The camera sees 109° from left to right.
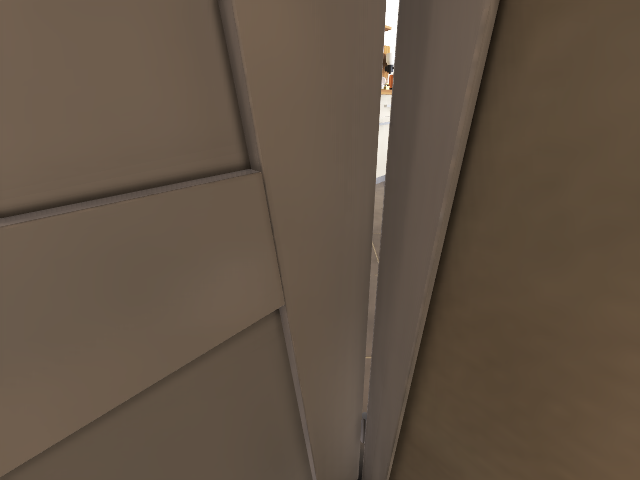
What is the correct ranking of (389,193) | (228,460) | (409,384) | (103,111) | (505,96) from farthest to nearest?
(409,384)
(228,460)
(389,193)
(505,96)
(103,111)

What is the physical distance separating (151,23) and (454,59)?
0.143 metres

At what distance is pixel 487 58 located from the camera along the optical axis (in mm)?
123

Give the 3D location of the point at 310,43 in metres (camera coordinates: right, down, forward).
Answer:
(-0.005, -0.104, 0.121)

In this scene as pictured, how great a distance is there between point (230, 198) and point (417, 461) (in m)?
0.433

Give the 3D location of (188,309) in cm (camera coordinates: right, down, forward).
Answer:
(-7.2, 3.8, 12.6)

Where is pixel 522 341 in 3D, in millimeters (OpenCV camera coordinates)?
(144, 72, 163)

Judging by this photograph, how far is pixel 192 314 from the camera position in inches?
5.06

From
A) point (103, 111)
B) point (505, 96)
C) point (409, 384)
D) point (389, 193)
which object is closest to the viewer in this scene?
point (103, 111)

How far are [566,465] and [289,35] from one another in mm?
341

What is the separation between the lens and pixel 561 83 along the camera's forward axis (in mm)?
108

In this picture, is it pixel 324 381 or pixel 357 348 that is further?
pixel 357 348

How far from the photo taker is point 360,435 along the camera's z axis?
1.391 feet

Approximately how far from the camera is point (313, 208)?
16.1 cm

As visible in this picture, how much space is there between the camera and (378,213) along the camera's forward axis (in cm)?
188.2

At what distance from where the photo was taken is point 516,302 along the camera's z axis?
157 millimetres

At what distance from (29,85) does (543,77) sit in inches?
8.31

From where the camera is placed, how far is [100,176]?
9.6 centimetres

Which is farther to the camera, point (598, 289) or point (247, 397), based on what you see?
point (247, 397)

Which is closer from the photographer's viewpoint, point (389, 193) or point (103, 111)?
point (103, 111)

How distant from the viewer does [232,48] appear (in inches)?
4.19

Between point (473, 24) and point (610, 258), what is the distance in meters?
0.137

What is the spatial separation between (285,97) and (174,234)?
3.54 inches
